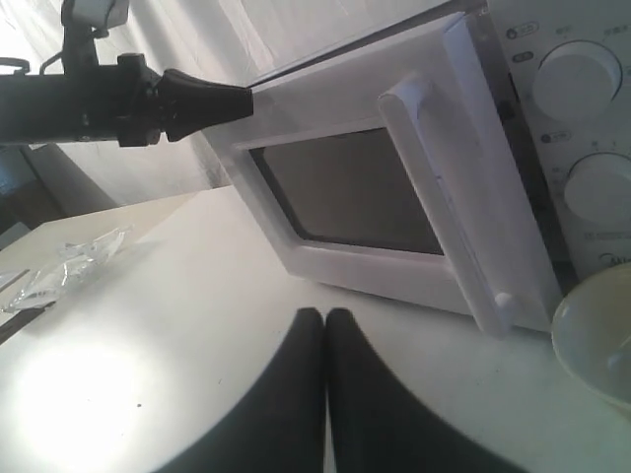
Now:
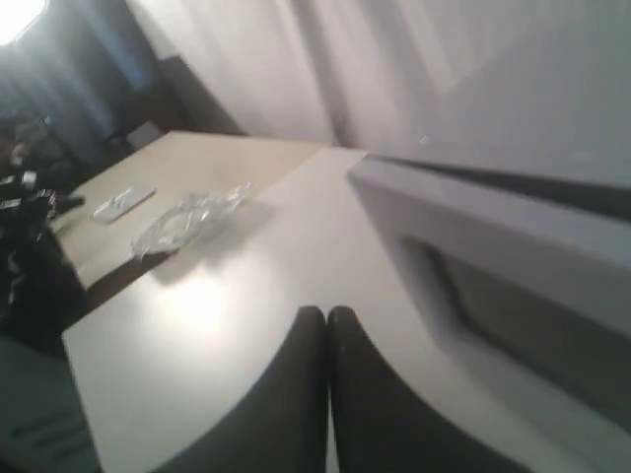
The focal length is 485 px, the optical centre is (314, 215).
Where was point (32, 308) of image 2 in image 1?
out of view
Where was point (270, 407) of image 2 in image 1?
on the gripper
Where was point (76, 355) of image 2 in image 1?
out of view
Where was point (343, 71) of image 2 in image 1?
hidden
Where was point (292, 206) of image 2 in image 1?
[170, 239]
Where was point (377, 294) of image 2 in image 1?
[246, 266]
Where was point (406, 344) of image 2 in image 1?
[270, 285]
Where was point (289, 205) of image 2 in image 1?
[167, 239]
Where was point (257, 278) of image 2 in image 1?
[138, 293]
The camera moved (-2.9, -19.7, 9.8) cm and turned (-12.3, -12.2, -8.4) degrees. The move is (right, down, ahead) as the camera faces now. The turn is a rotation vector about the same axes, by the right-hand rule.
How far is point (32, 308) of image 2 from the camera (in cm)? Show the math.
Match in image 1: out of view, so can't triangulate
Depth by eye ≈ 108.7 cm
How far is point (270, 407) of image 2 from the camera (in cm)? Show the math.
Match in image 1: it moves with the camera, so can't triangulate
Depth by eye ≈ 7.6 cm
